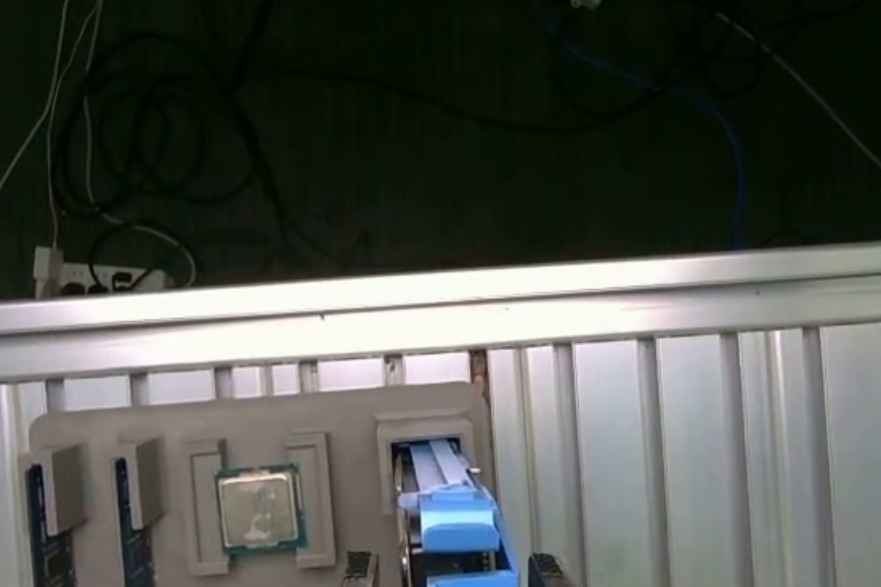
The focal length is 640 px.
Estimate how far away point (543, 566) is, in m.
0.14
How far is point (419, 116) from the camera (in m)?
1.12
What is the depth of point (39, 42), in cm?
112.9
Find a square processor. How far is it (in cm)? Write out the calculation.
Location: (259, 499)
Endpoints: (256, 468), (264, 551)
Apparent size = √((264 - 256)² + (551 - 468)²) = 83 px
Actual size ≈ 3.7 cm
Depth = focal length · actual size / apparent size = 640 · 3.7 / 83 = 28.5 cm
